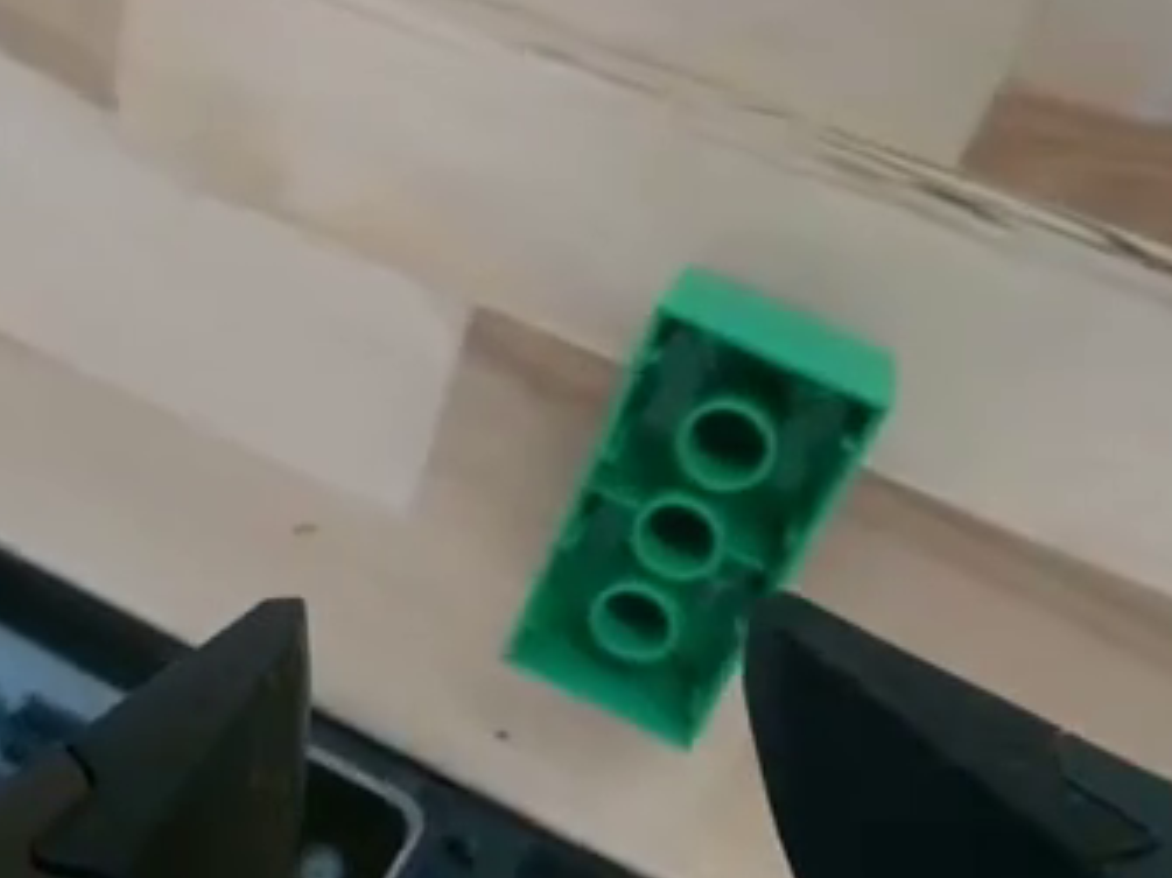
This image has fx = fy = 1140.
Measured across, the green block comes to 3.1 cm.
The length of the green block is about 6.4 cm.
